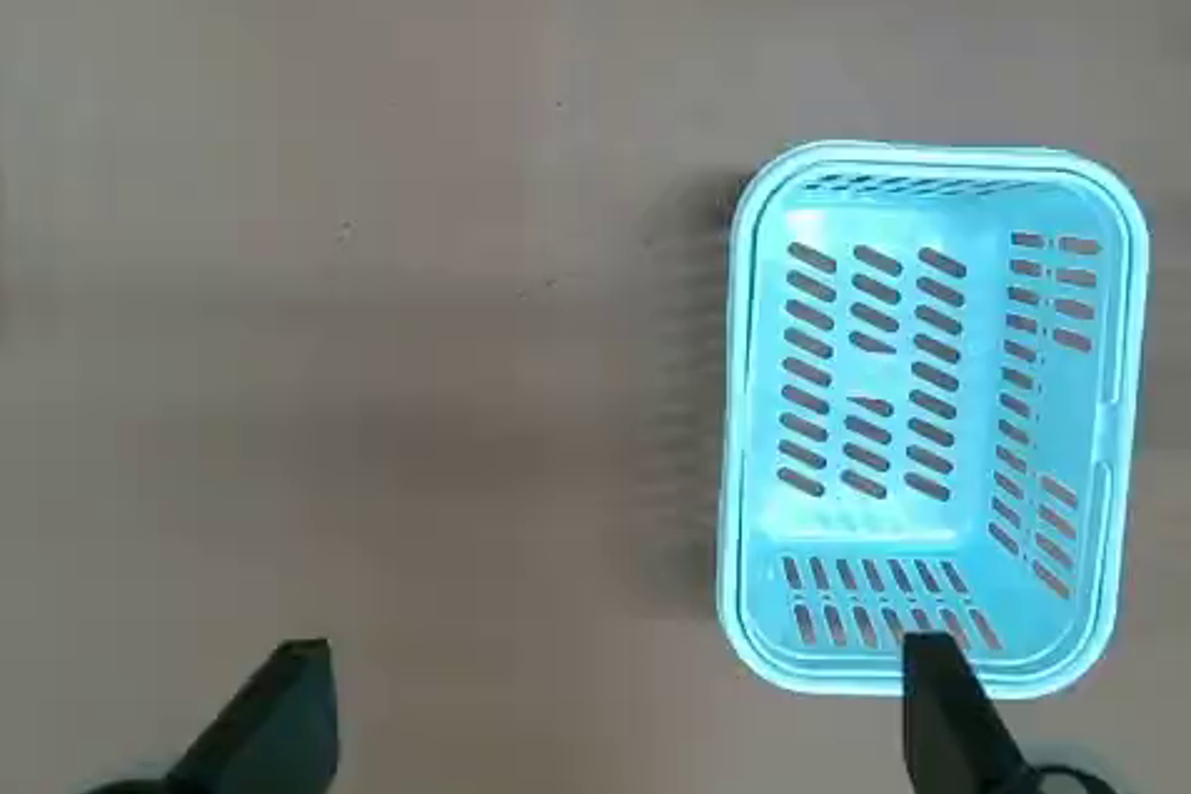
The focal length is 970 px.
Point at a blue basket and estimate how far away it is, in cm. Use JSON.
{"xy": [935, 323], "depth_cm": 61.6}
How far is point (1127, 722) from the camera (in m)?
0.646
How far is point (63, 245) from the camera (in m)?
0.606
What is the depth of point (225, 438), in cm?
61.9
